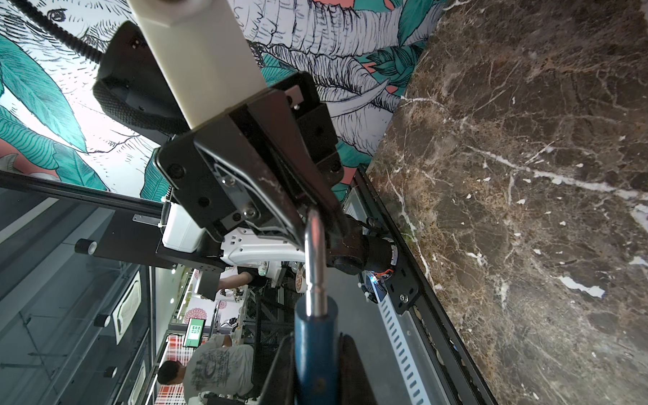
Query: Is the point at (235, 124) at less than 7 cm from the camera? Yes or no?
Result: no
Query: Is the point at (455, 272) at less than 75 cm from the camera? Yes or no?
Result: yes
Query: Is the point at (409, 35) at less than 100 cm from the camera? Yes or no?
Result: yes
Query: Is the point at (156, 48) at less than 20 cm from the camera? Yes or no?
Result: yes
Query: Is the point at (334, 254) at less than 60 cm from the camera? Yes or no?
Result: yes
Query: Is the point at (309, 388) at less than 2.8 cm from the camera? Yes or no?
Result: no
